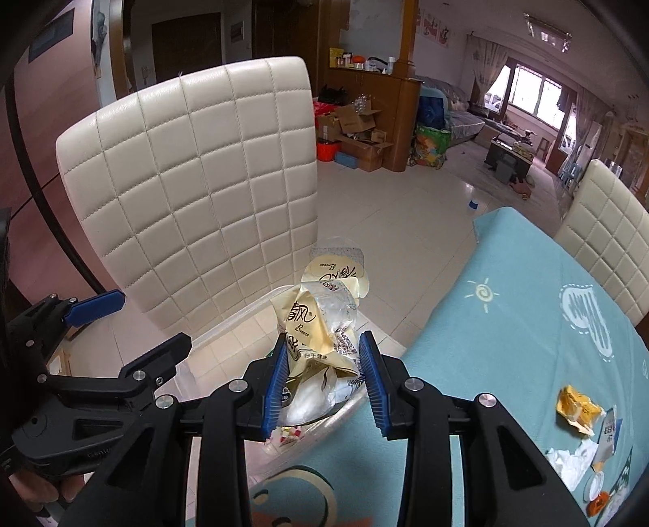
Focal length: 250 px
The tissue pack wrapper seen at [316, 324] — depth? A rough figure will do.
0.11 m
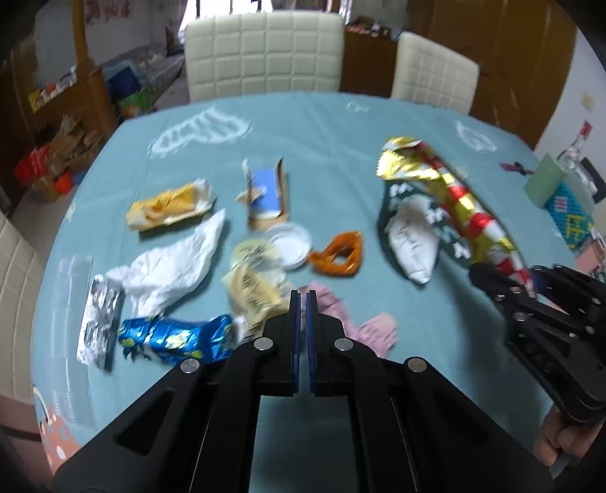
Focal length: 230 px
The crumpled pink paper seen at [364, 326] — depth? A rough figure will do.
0.15 m
